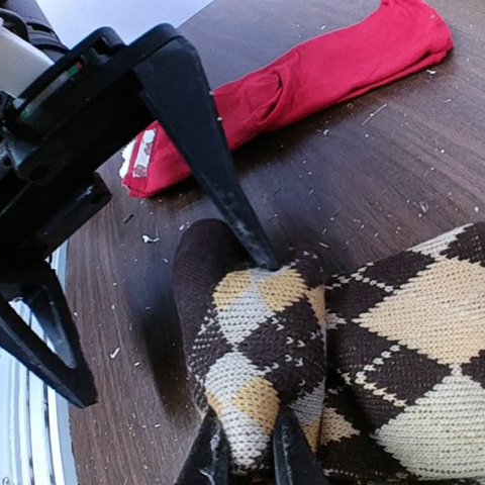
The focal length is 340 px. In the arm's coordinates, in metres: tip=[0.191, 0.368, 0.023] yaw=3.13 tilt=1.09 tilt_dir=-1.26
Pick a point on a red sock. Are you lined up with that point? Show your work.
Red sock: pixel (402, 39)
Going straight down, the gripper lands at: (252, 424)
Error right in the picture ≈ 0.098 m
Error up in the picture ≈ 0.180 m
Picture right, in the arm's axes = (cos(yaw), sin(yaw)) = (cos(3.13), sin(3.13)) = (-1.000, 0.012)
Picture up, in the arm's axes = (-sin(yaw), cos(yaw)) = (-0.012, -1.000)
Move = error right · picture right + error up · picture up = 0.098 · (-1.000, 0.012) + 0.180 · (-0.012, -1.000) = (-0.100, -0.179) m
New position = tip + move = (0.191, 0.368) + (-0.100, -0.179) = (0.091, 0.189) m
Length of the move = √((-0.100)² + (-0.179)²) = 0.205 m
Lined up (within 0.02 m)? 0.205 ≥ 0.02, so no
